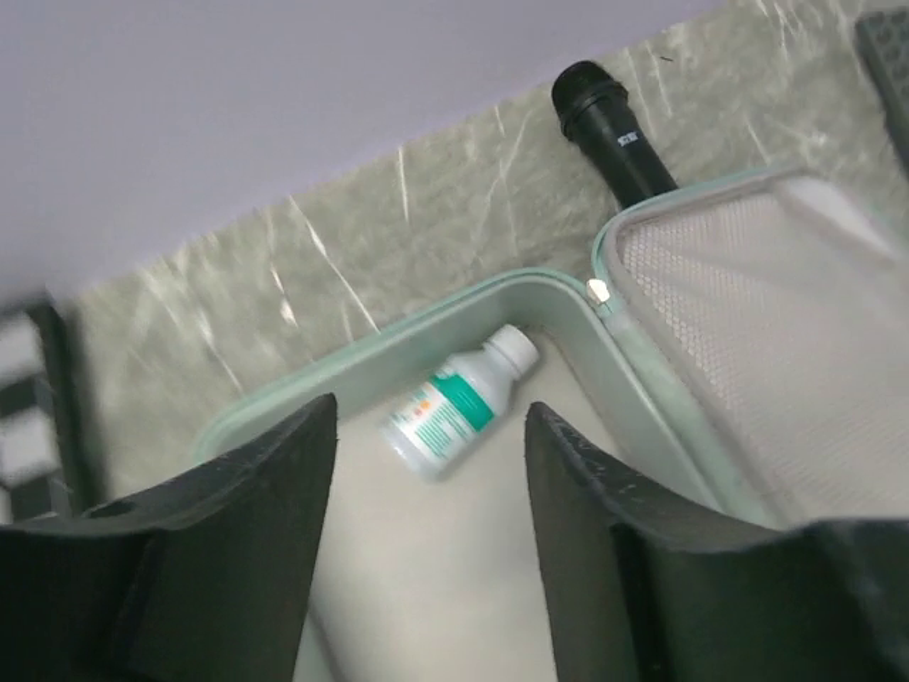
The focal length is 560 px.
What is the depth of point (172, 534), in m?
0.063
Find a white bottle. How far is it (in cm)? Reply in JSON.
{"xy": [443, 418], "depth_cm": 30.8}
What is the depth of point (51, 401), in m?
0.362
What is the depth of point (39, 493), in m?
0.343
